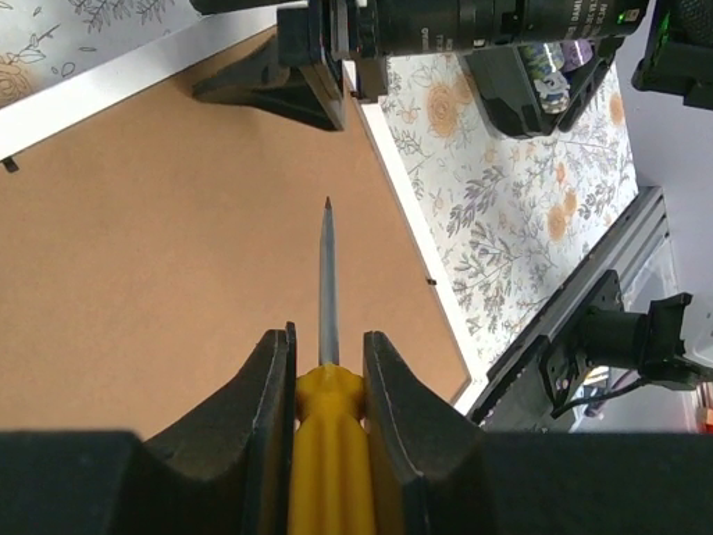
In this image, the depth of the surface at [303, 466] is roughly 96 mm.
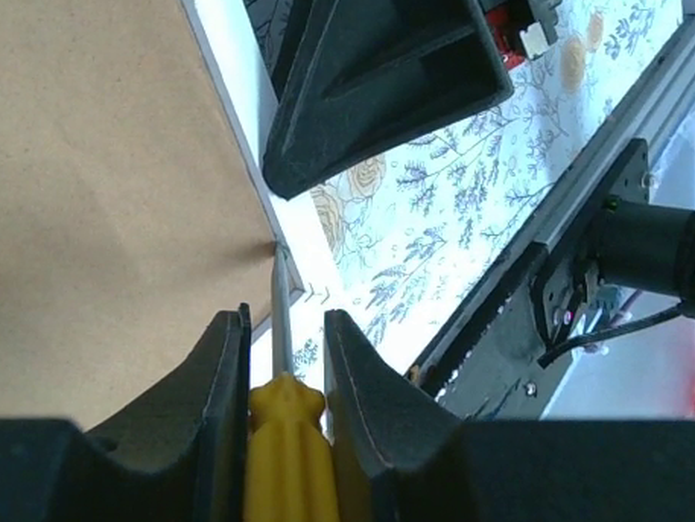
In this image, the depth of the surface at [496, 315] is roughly 409 mm.
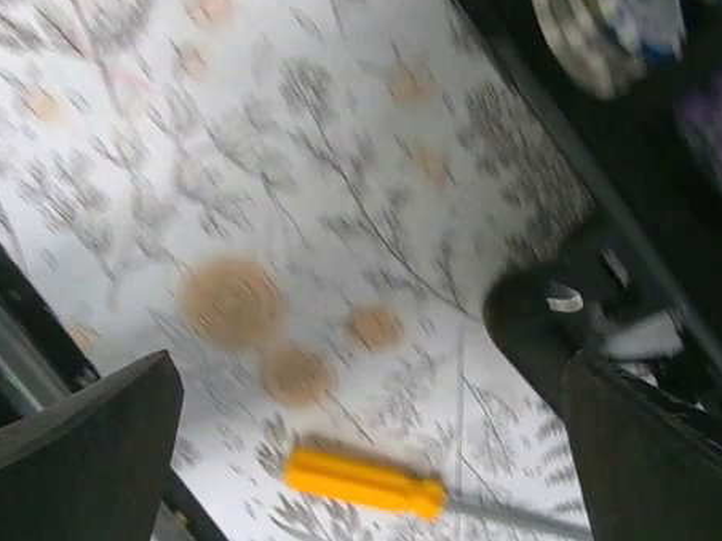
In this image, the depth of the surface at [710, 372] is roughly 215 mm.
